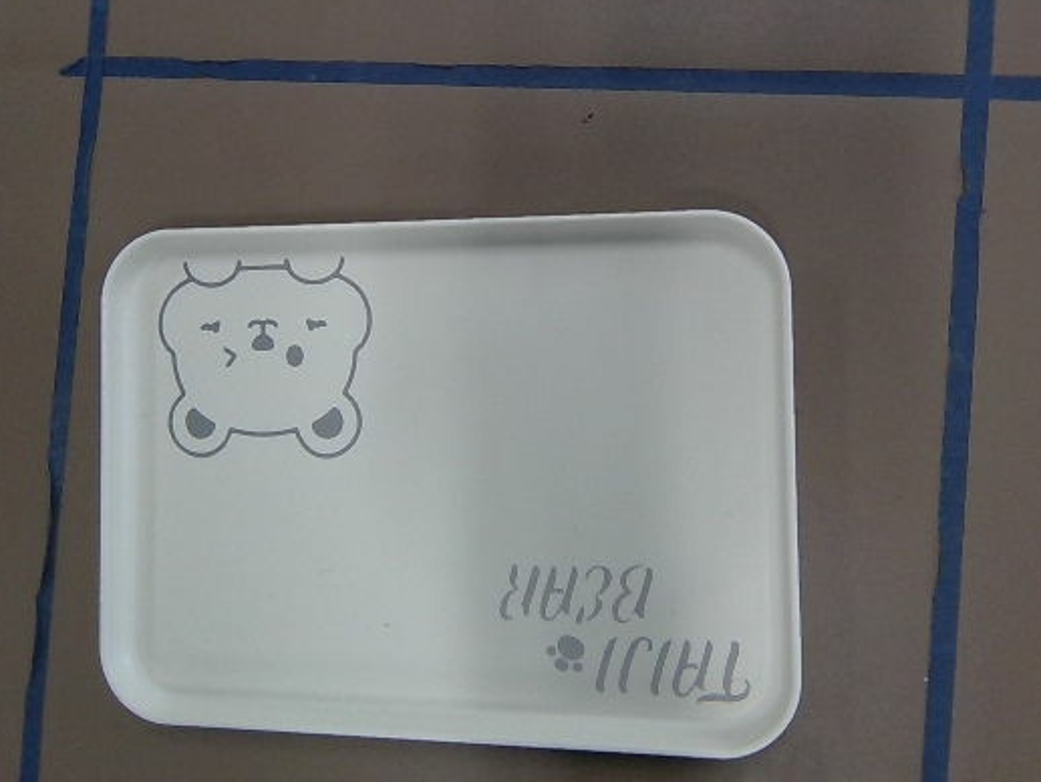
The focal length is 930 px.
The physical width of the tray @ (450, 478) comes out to 31.2 centimetres.
